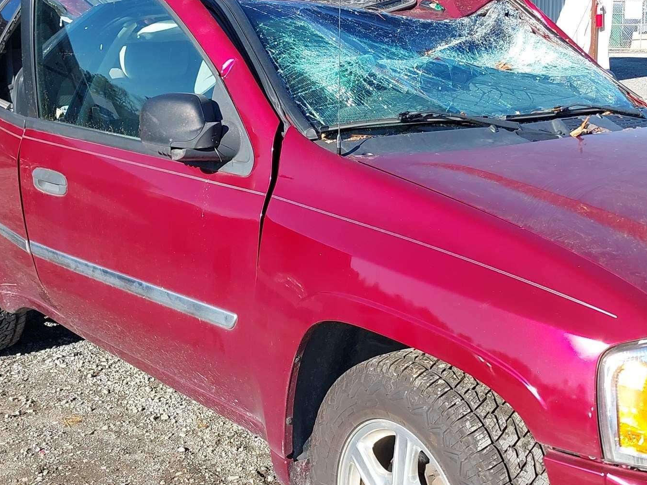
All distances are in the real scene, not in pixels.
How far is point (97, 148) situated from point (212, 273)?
0.74 m

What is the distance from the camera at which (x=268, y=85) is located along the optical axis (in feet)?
8.65

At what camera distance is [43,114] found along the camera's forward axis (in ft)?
11.1

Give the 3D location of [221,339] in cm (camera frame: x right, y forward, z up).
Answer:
(-30, 267, -28)

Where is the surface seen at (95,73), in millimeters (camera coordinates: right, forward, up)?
(-819, 3223, 607)

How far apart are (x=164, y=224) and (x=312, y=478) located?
35.1 inches

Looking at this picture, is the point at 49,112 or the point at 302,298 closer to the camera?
the point at 302,298

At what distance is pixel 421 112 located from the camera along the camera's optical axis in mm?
2737

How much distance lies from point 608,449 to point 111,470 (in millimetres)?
2122

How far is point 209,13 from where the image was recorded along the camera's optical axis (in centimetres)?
282

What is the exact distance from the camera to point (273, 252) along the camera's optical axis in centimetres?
242

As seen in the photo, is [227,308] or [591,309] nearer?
[591,309]

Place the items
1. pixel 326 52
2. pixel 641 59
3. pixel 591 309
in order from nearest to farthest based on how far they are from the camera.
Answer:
pixel 591 309 → pixel 326 52 → pixel 641 59

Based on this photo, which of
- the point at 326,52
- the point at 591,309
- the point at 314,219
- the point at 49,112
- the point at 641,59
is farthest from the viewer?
the point at 641,59

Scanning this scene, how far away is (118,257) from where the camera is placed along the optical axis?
300 centimetres

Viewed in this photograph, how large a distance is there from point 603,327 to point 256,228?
1039mm

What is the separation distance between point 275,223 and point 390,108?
1.87 feet

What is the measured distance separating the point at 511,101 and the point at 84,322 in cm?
174

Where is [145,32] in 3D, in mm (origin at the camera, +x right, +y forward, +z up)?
(-610, 3071, 723)

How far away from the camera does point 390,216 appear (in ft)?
7.14

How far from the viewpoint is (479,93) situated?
9.71 ft

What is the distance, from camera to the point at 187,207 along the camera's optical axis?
269 cm

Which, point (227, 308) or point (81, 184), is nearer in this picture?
point (227, 308)
